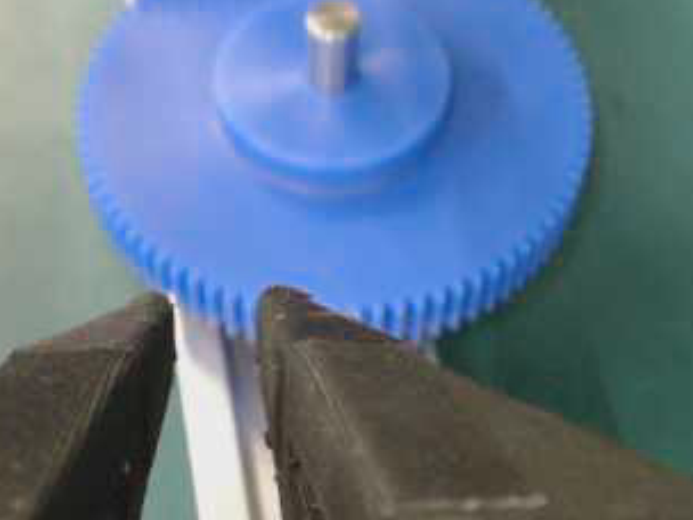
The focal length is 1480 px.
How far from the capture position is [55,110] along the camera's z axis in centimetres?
41.2

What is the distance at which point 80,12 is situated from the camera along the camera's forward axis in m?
0.432

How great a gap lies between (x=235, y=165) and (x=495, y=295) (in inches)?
2.58

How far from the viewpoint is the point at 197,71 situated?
35.3cm

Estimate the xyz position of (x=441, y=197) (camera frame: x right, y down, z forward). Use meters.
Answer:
(0.021, -0.014, 0.335)

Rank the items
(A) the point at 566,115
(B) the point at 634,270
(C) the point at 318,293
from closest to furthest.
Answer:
1. (C) the point at 318,293
2. (A) the point at 566,115
3. (B) the point at 634,270

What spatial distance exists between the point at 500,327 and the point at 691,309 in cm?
4.8

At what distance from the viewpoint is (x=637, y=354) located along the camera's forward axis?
37.2cm

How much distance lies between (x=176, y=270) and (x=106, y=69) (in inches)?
2.33

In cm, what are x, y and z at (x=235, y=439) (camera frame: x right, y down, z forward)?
(-2.6, 4.2, 34.3)

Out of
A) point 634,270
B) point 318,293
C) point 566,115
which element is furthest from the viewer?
point 634,270

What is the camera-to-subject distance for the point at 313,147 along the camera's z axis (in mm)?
329

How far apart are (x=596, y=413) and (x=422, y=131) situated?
0.084 m

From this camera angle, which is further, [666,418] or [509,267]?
[666,418]

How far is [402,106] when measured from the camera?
33.6cm

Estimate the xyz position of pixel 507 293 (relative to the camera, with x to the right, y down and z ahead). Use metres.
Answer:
(0.035, 0.007, 0.332)

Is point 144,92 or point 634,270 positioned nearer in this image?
point 144,92

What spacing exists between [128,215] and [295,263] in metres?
0.039

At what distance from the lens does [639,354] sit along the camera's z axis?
372 mm

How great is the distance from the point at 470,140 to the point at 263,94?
0.049 meters

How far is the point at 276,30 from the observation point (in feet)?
1.143

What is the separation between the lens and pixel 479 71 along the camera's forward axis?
35.5 cm
